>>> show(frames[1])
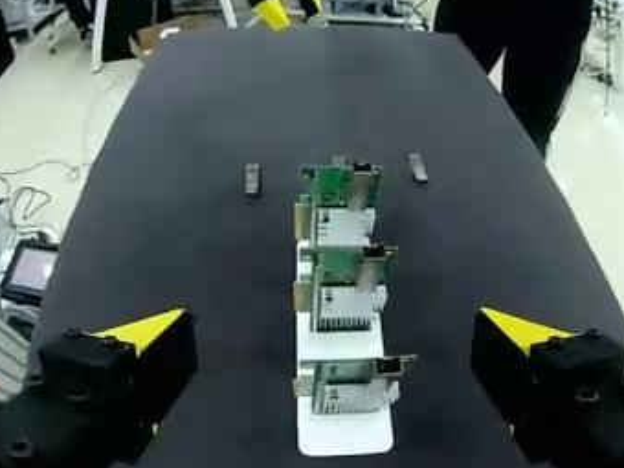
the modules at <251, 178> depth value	483 millimetres.
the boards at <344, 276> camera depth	264 millimetres.
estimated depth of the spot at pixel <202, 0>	2626 millimetres.
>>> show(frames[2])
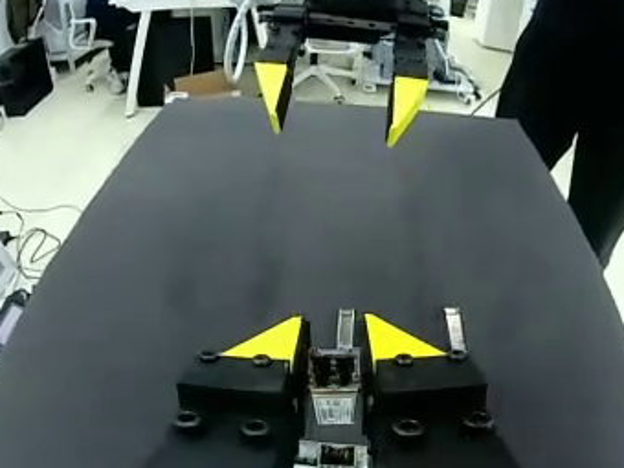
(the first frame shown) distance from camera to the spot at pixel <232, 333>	366 millimetres.
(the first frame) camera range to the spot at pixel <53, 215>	1402 millimetres.
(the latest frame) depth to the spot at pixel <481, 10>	3196 millimetres.
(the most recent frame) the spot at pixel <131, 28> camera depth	2017 millimetres.
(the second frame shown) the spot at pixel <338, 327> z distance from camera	359 millimetres.
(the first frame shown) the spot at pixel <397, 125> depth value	553 millimetres.
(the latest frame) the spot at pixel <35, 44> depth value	2235 millimetres.
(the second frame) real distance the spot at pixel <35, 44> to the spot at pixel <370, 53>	2637 millimetres.
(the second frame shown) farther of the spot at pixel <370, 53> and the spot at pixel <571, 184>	The spot at pixel <370, 53>.
